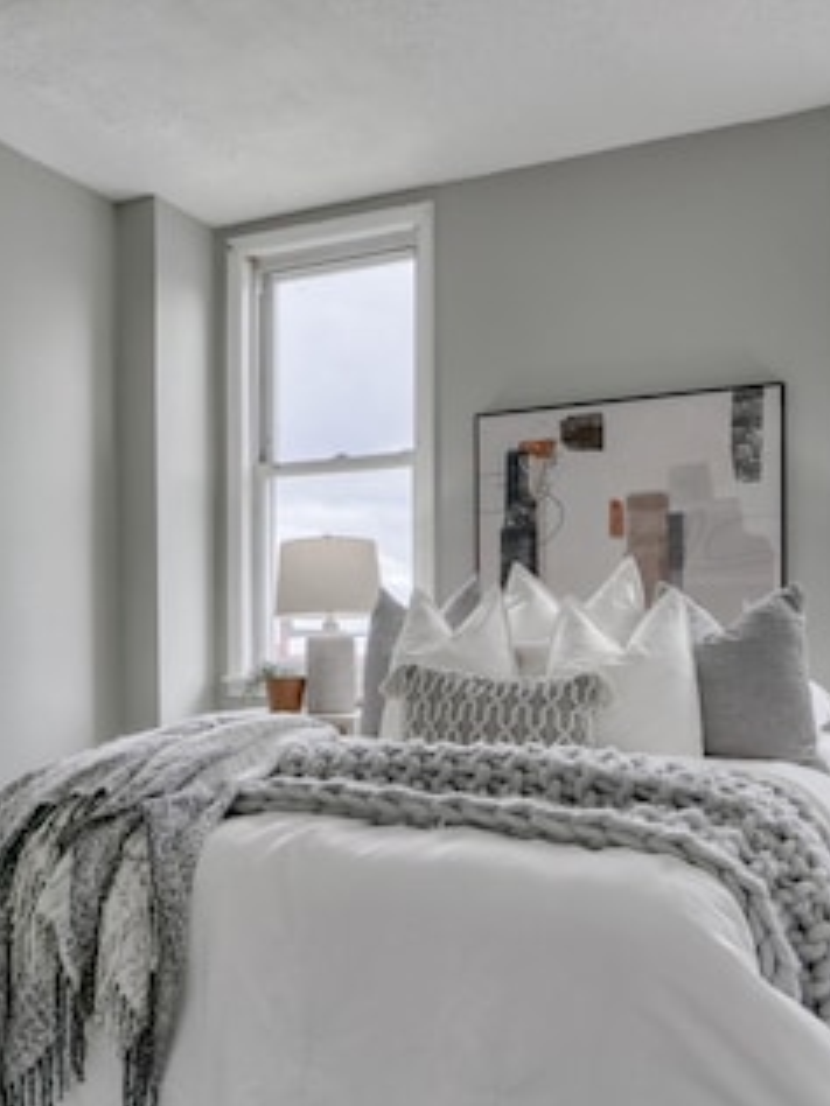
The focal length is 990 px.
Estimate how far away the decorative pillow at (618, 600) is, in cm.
283.4
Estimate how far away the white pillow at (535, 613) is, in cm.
282.2
